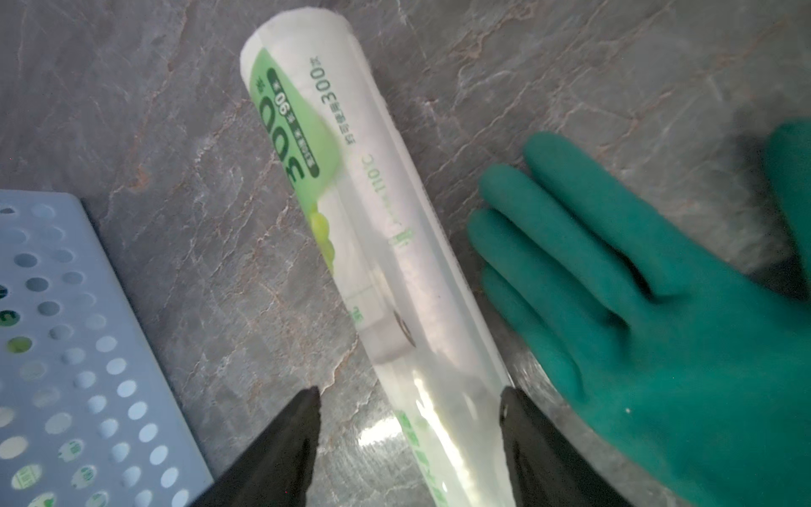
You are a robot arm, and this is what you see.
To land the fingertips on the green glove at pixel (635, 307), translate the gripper 3.0 in right, 1.1 in up and 0.6 in forward.
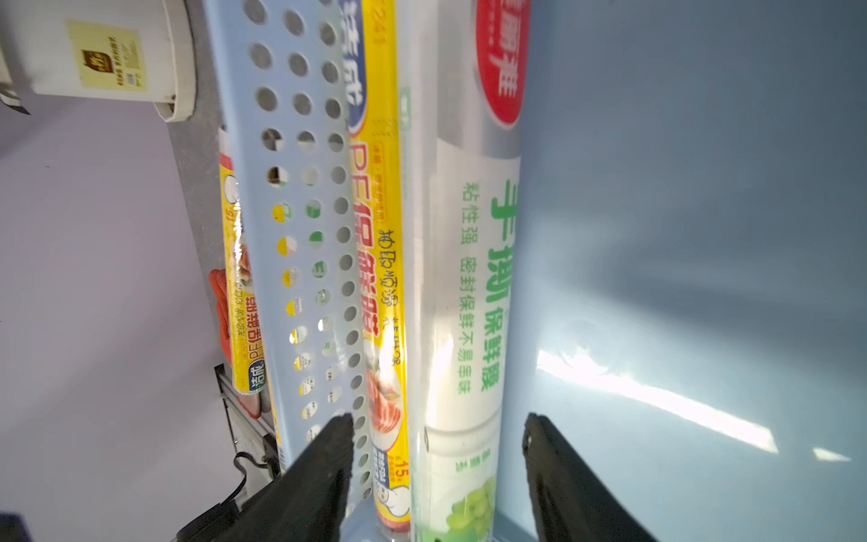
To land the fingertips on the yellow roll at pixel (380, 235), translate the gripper 1.0 in left, 1.4 in up and 2.8 in forward.
